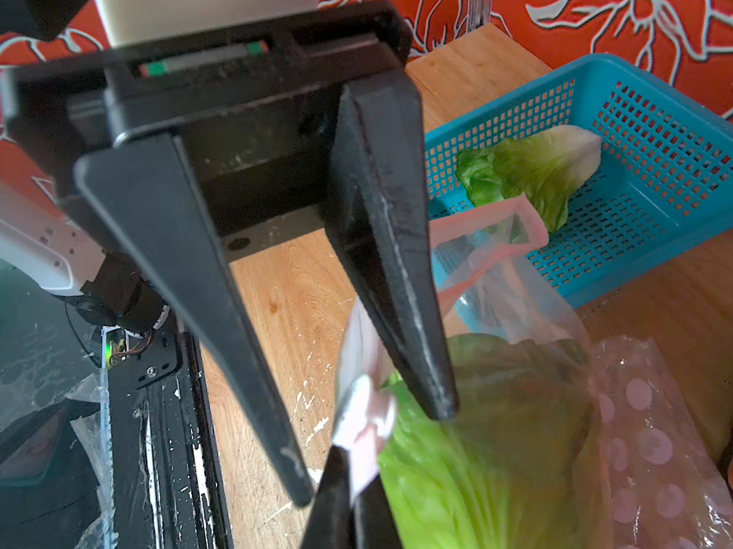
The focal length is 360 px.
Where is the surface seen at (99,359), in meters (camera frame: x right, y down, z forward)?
(-0.400, 0.118, 0.524)

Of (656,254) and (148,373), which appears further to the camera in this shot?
(148,373)

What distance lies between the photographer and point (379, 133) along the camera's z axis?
87mm

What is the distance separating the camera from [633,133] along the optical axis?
475 millimetres

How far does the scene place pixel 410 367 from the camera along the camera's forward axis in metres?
0.104

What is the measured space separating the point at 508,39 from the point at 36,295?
97.3 centimetres

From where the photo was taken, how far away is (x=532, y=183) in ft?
1.407

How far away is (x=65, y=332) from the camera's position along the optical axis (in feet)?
1.830

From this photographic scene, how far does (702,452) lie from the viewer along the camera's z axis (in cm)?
35.7

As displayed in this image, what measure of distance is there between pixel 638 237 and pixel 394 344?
19.66 inches

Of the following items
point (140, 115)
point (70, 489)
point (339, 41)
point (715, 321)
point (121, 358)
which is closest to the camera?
point (140, 115)

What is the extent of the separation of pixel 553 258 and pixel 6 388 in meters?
0.814

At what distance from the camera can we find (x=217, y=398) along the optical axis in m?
0.469

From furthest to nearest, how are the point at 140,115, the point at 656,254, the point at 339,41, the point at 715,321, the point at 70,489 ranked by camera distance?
the point at 70,489 > the point at 715,321 > the point at 656,254 > the point at 339,41 > the point at 140,115

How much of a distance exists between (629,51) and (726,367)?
0.407 m

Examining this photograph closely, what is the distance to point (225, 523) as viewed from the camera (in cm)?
40.7

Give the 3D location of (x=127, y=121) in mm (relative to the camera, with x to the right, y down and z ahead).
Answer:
(-51, -31, 73)

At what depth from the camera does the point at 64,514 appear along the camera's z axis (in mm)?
435

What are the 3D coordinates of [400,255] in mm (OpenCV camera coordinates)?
(8, -5, 90)

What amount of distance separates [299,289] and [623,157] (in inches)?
18.92

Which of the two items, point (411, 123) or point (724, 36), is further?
point (724, 36)

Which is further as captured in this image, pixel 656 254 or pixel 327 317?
pixel 327 317

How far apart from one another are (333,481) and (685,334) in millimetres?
491
